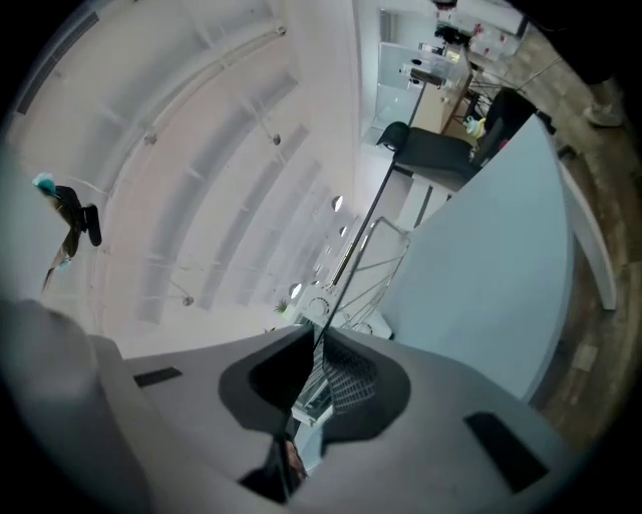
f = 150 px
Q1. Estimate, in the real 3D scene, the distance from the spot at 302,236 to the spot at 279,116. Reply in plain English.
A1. In the real scene, the spot at 302,236 and the spot at 279,116 are separated by 3.50 meters, point to point.

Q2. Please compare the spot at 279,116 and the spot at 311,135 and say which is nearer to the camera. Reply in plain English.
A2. Between the spot at 279,116 and the spot at 311,135, the lens is nearest to the spot at 279,116.

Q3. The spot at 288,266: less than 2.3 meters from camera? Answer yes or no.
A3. no

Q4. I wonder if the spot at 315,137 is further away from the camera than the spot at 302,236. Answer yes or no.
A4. no

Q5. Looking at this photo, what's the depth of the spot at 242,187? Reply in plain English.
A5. Measured from the camera, the spot at 242,187 is 2.77 meters away.

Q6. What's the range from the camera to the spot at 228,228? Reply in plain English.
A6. The camera sees the spot at 228,228 at a depth of 2.95 meters.

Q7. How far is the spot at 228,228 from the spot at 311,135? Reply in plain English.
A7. From the spot at 228,228 to the spot at 311,135 it is 3.09 meters.

